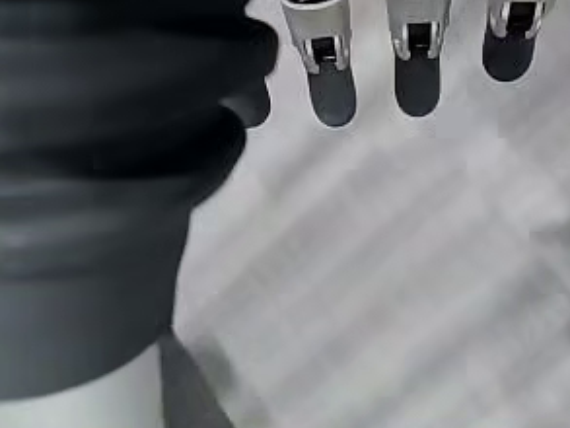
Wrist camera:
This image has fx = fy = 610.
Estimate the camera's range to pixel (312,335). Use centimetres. About 73.6 centimetres.
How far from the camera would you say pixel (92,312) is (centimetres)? About 9.3 centimetres.
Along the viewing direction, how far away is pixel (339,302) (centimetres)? About 71.4 centimetres.
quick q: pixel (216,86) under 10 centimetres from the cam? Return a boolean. True
